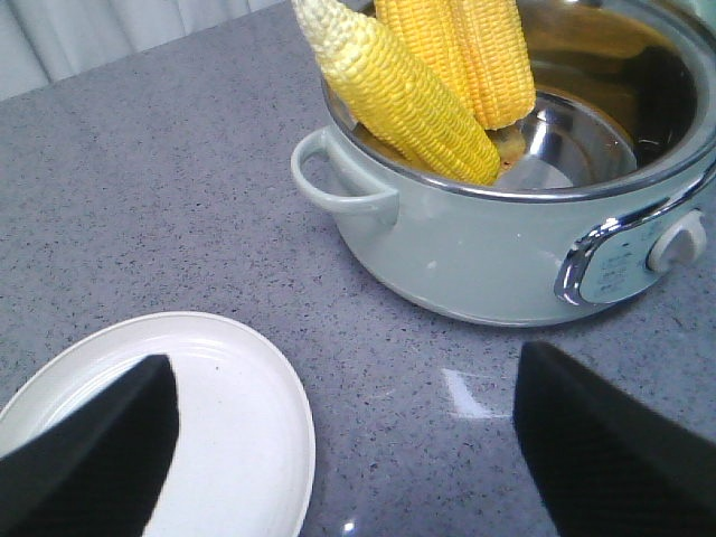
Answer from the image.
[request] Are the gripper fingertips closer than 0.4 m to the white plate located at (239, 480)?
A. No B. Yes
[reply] B
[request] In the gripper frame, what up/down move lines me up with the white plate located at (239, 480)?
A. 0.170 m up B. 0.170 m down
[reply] B
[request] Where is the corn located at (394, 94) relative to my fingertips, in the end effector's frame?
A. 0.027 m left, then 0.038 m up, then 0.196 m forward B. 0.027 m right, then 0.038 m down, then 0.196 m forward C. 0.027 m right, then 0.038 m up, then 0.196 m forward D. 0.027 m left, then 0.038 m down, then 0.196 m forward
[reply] C
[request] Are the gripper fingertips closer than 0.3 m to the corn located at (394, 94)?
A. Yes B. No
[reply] A
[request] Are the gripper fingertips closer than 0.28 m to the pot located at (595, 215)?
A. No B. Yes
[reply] B
